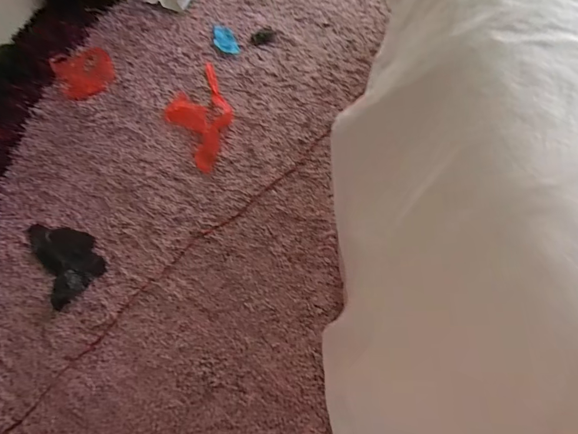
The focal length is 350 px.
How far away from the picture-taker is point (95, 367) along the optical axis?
2.660 feet

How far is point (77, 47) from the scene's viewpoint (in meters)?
1.168

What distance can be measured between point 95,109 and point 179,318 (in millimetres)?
709

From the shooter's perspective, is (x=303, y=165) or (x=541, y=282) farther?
(x=303, y=165)

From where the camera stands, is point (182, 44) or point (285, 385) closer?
point (285, 385)

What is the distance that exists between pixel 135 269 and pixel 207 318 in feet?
0.752

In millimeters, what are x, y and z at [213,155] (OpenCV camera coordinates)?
(-222, -179, 1022)

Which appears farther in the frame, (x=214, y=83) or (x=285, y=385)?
(x=214, y=83)

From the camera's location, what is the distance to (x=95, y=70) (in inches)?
45.01

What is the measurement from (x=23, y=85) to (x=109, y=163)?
0.466 meters

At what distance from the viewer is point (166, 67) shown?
113.7 centimetres

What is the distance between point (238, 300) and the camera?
870mm

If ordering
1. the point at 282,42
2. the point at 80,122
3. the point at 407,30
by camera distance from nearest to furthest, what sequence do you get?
the point at 407,30
the point at 80,122
the point at 282,42

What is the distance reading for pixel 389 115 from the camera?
565mm

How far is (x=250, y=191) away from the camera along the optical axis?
3.223ft

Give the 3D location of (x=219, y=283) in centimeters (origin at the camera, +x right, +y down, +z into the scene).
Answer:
(-17.8, 17.0, 88.6)

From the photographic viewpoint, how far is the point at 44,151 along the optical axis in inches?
40.68

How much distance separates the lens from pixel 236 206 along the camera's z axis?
0.966m

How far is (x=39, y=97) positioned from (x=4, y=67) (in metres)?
0.138

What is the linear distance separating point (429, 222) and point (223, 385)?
609mm

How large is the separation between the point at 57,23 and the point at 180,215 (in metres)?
0.862

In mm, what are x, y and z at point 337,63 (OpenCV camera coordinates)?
(160, -502, 1143)

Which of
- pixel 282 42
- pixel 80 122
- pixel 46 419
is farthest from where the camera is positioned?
pixel 282 42
